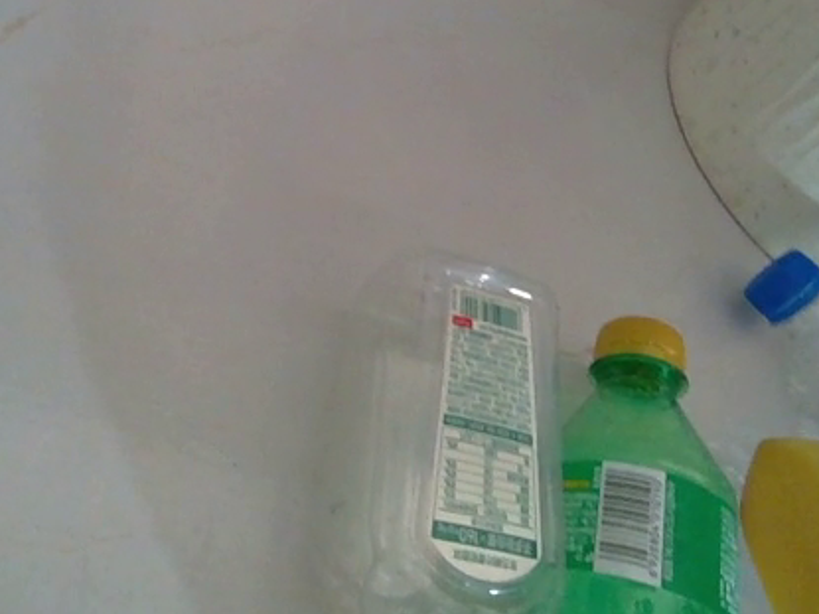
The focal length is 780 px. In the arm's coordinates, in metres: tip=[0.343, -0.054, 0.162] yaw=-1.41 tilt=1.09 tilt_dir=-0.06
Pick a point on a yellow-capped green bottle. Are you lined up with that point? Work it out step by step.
Yellow-capped green bottle: pixel (636, 512)
Where the gripper would land, going straight down: (147, 610)
Gap right in the image ≈ 0.120 m
Gap up in the image ≈ 0.021 m
Image right, in the arm's axes = (cos(yaw), sin(yaw)) = (cos(-1.41), sin(-1.41)) = (0.160, -0.987)
Image up, in the arm's axes = (-sin(yaw), cos(yaw)) = (0.987, 0.160)
Move = gap right × image right + gap up × image up = 0.120 × (0.160, -0.987) + 0.021 × (0.987, 0.160) = (0.040, -0.115) m
Goal = tip + move = (0.343, -0.054) + (0.040, -0.115) = (0.383, -0.169) m
Distance to move = √(0.040² + (-0.115)²) = 0.122 m
Lined up (within 0.02 m)? 0.122 ≥ 0.02, so no
